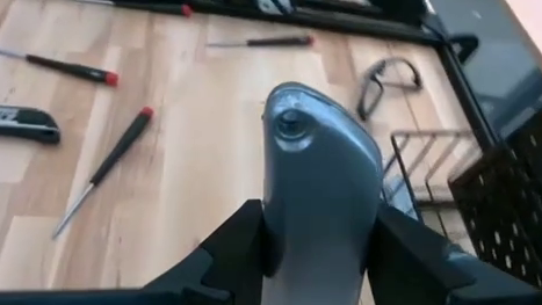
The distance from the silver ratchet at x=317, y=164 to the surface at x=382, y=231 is 2.4 centimeters.
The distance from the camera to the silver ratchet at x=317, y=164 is 7.6 centimeters.
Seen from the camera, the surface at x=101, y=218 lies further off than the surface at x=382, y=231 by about 28.6 centimeters.
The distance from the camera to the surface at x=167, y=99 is 47.2 centimeters.
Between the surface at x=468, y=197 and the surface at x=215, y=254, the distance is 44.6 centimeters.
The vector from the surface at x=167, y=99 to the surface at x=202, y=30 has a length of 14.6 centimeters.
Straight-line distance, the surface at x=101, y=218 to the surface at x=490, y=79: 241.4 centimeters.
